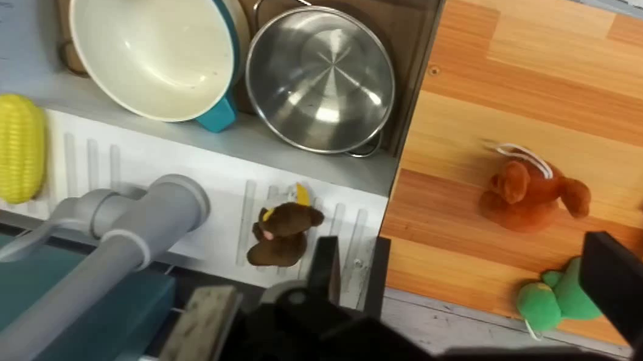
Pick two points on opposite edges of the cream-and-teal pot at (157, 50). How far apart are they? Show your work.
True size: about 12.4 cm
Edge pixels: (78, 57), (238, 57)
Apparent size = 238 - 78 = 160 px
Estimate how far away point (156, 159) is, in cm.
35.0
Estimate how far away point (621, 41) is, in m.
0.280
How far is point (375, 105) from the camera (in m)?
0.379
